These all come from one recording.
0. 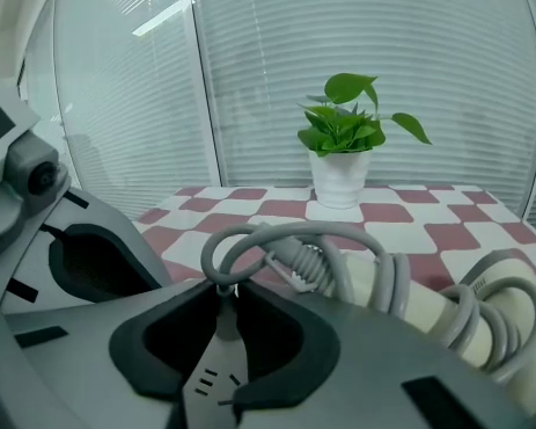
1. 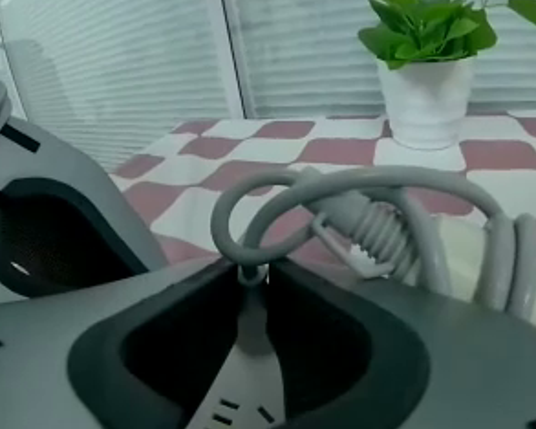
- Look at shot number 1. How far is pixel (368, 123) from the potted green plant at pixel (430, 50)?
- Somewhere around 165 millimeters.
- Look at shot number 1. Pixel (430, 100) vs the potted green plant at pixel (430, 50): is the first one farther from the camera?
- yes
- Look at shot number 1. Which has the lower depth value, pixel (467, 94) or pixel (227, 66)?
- Pixel (467, 94) is closer.
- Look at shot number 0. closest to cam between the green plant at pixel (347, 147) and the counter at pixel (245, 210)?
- The green plant, by the look of it.
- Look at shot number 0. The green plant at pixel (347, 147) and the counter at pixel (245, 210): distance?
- 204 millimeters
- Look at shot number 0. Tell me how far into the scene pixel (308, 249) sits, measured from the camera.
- I'd say 97 millimeters.
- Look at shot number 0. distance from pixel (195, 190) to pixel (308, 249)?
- About 421 millimeters.
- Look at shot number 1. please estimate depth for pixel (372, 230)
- Close to 95 millimeters.
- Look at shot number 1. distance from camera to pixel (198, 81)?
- I'd say 507 millimeters.
